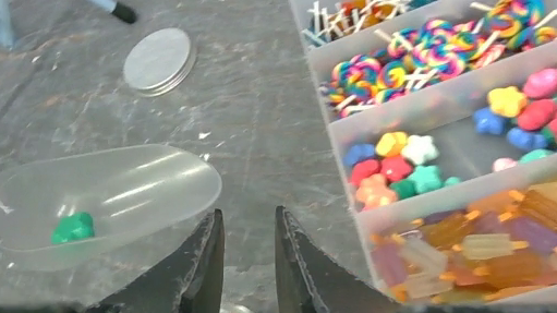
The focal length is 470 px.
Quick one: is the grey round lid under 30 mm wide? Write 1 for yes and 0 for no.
0
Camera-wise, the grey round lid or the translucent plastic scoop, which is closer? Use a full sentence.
For the grey round lid versus the translucent plastic scoop, closer to the camera is the translucent plastic scoop.
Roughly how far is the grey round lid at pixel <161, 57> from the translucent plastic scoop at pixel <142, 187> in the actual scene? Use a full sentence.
As the crow flies, the grey round lid at pixel <161, 57> to the translucent plastic scoop at pixel <142, 187> is 283 mm.
